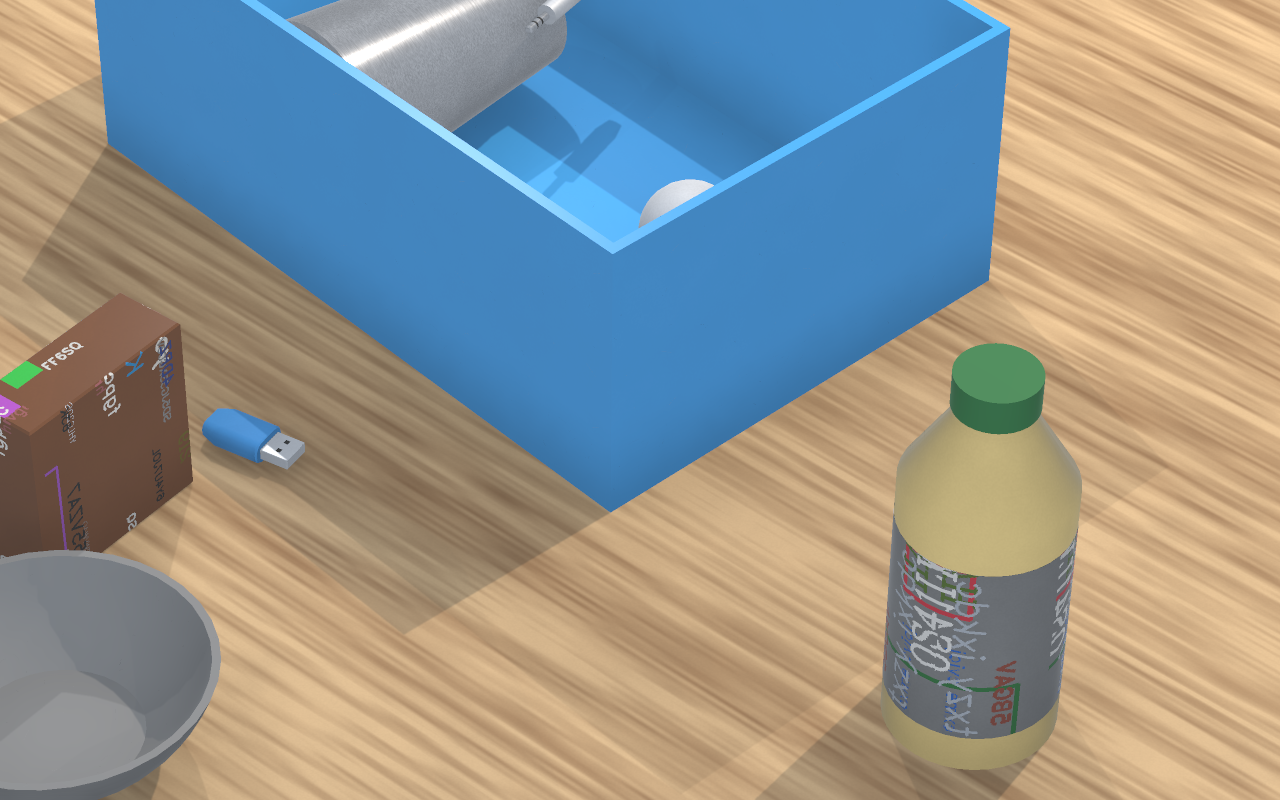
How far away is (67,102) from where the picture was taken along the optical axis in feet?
5.44

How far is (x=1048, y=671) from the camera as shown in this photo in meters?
1.36

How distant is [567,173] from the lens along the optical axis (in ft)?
5.32

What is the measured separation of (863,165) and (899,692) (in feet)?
0.69

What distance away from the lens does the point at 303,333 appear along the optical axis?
1548 millimetres

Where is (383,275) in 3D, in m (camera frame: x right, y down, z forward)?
(-0.096, -0.047, 1.519)

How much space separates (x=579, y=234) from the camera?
1404mm

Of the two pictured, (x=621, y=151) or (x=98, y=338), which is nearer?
(x=98, y=338)

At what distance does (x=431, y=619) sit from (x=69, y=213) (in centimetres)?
27.6

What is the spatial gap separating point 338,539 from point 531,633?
0.280 feet

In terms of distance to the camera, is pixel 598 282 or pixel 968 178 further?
pixel 968 178

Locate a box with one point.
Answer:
[93, 432]

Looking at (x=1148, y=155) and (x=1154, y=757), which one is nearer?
(x=1154, y=757)

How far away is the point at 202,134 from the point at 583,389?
220 mm

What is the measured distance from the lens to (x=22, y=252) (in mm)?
1583

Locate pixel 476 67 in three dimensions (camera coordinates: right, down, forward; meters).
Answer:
(-0.064, -0.131, 1.595)

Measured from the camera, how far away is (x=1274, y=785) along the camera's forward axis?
4.500ft

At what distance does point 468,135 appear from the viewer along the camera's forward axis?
1.64 metres
